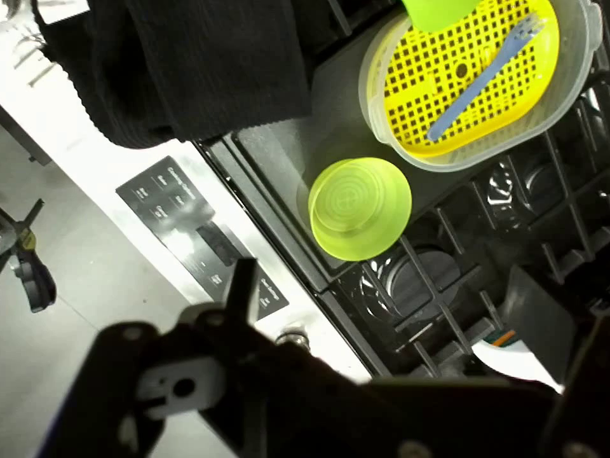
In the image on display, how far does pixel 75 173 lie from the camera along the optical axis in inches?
19.50

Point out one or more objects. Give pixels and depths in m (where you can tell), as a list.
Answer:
- stove (91,152): 0.482 m
- yellow strainer (434,82): 0.505 m
- clear tub (573,64)
- dark plate (333,126): 0.513 m
- burner (438,270): 0.672 m
- lt-green cup (361,210): 0.556 m

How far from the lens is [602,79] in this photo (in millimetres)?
604

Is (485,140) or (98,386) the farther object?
(485,140)

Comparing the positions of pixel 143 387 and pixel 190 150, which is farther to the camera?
pixel 190 150

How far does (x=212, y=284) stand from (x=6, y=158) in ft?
3.351

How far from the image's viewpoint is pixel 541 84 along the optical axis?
0.543 meters

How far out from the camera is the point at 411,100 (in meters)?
0.504

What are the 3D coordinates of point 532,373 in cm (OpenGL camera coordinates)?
(33.5, -21.4, -69.0)

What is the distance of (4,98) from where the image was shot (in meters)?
0.452

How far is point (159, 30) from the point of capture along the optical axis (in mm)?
339

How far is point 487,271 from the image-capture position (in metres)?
0.701

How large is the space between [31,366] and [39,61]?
4.818 feet

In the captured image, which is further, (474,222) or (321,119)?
(474,222)

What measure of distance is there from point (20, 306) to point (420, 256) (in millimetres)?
1379

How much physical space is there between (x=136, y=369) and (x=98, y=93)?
34.2 centimetres

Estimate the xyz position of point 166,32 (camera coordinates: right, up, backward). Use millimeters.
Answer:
(-101, 144, -342)

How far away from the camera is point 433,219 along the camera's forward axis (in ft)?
2.049
